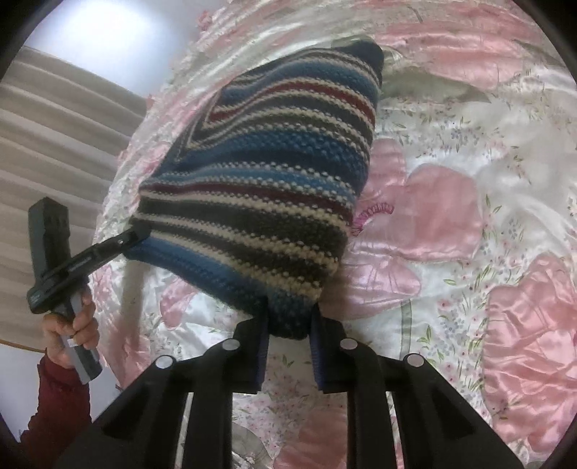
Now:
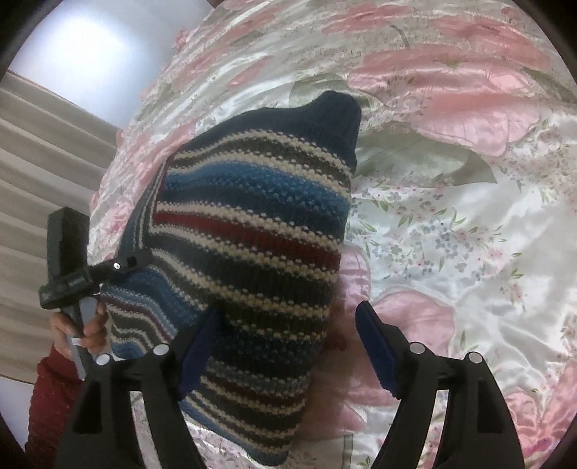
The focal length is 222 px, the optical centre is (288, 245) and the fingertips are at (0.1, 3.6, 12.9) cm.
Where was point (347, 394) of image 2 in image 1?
[398, 250]
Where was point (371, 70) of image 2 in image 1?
[393, 34]
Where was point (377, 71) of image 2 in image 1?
[397, 34]
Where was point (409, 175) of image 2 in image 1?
[425, 96]
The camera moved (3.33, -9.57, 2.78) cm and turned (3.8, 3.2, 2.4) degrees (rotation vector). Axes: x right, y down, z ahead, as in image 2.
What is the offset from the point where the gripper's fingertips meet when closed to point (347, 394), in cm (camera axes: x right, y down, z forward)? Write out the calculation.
Match in image 1: (398, 250)
Lens distortion: too large to triangulate
Depth ≈ 13.1 cm
Right of the camera ≈ 4.3 cm
Down from the camera ≈ 10.9 cm
From the fingertips = (right, down, depth) - fingertips = (4.3, 10.9, 13.1) - (0.1, 3.6, 12.9) = (4.2, 7.3, 0.2) cm
Between the fingers? no
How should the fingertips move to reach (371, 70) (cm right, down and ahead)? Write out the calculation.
Match in image 1: (393, 34)
Lens distortion: too large to triangulate
Depth ≈ 16.6 cm
Right of the camera ≈ 8.6 cm
Down from the camera ≈ -18.2 cm
From the fingertips = (right, down, depth) - fingertips = (8.6, -18.2, 16.6) - (0.1, 3.6, 12.9) = (8.5, -21.8, 3.7) cm
Between the fingers? no
